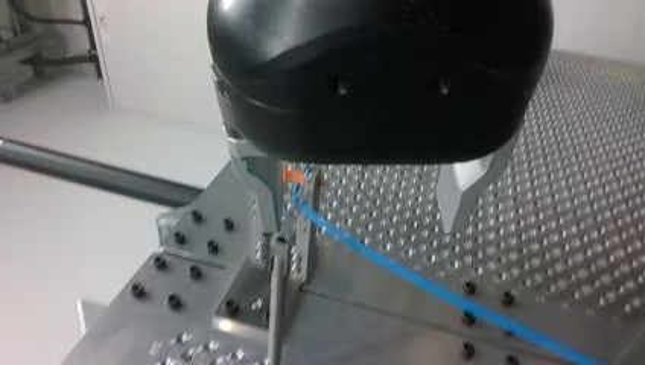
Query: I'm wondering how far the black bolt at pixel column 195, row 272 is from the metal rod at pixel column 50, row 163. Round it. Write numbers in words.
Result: Twenty-seven centimetres.
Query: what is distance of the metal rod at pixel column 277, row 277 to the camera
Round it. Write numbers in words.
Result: Twenty-four centimetres.
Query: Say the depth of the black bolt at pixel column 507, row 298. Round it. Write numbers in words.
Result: Thirty-seven centimetres.
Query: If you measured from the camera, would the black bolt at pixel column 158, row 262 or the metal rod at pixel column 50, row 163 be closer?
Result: The black bolt.
